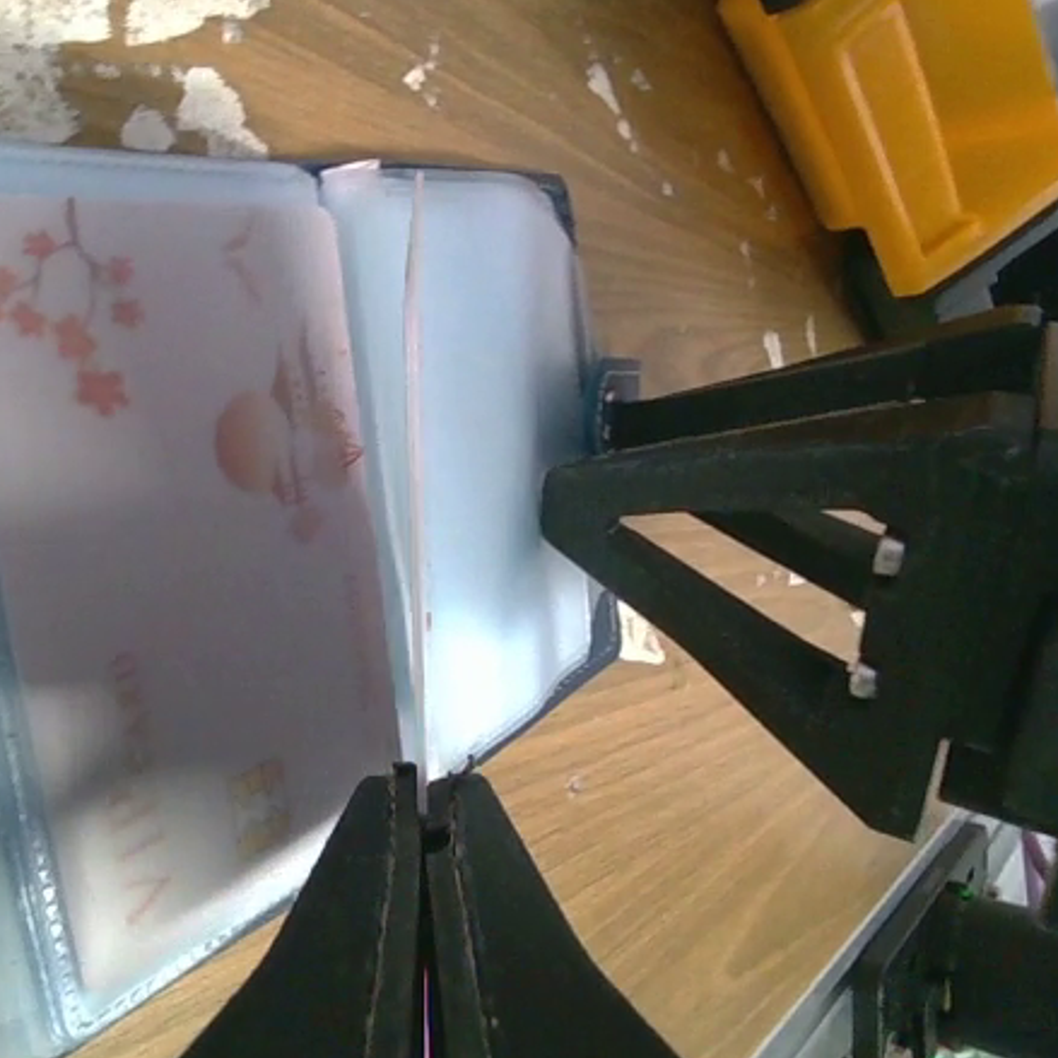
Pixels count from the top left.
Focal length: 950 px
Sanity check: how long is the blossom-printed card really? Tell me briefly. 81 mm or so.
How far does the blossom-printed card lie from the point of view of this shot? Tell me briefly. It's 107 mm away.
